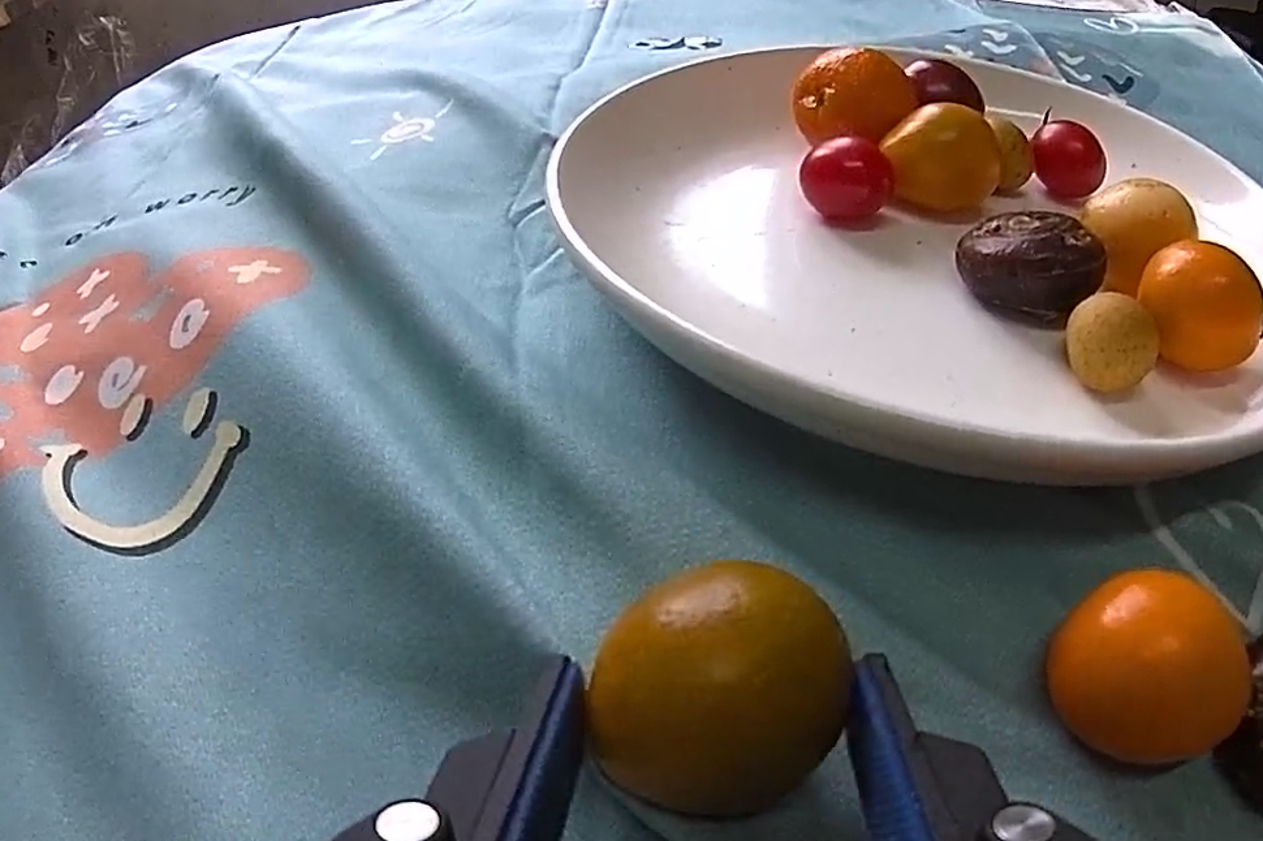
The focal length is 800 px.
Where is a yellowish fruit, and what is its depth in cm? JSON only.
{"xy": [723, 675], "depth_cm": 10.6}
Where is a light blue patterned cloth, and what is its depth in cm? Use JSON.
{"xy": [166, 715], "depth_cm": 13.4}
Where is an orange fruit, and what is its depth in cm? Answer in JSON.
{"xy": [1150, 680], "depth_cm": 11.9}
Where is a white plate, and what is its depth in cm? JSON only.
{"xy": [860, 339], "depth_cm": 20.9}
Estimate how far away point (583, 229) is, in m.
0.204
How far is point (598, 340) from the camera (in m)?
0.216
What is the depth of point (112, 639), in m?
0.144
